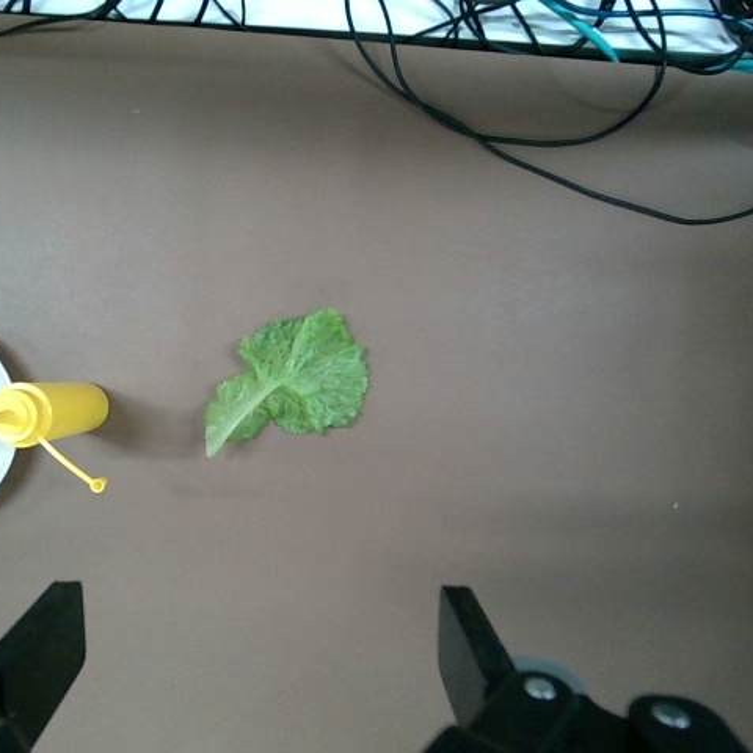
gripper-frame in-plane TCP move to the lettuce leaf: 1.3 cm to the right, then 0.9 cm up.
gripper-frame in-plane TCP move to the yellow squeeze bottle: 18.4 cm to the left, then 0.4 cm up.
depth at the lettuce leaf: 56.3 cm.
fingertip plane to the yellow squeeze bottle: 27.0 cm.
